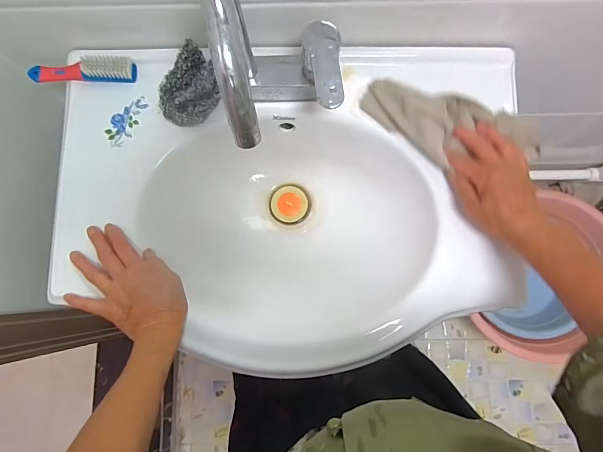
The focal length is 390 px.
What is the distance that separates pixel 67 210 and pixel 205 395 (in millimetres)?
855

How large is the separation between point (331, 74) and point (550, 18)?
3.192 feet

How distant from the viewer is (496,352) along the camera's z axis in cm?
113.8

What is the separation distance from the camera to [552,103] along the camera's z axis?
1.159m

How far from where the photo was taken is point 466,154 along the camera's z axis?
0.487m

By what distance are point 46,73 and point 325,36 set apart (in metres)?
0.391

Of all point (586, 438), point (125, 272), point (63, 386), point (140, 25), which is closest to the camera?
point (586, 438)

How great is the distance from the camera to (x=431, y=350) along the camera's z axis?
117.8 cm

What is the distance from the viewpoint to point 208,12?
0.271m

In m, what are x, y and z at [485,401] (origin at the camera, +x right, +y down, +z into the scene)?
(0.541, 0.517, 1.140)

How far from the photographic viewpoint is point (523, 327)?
102.9 cm

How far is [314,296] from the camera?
597 mm

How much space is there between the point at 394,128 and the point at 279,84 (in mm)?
160

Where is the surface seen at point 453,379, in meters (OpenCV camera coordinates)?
(0.455, 0.459, 1.161)

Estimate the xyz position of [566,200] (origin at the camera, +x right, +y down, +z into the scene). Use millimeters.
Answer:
(738, -72, 1081)

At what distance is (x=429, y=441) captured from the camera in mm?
250

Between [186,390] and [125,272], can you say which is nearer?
[125,272]

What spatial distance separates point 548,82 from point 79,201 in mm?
1259

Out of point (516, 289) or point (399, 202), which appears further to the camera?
point (399, 202)

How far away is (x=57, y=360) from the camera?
42.77 inches

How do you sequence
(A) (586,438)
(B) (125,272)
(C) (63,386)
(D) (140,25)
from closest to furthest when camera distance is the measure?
(A) (586,438), (B) (125,272), (D) (140,25), (C) (63,386)

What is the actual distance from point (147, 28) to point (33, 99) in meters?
0.230

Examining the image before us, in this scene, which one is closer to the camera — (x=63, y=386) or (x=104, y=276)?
(x=104, y=276)
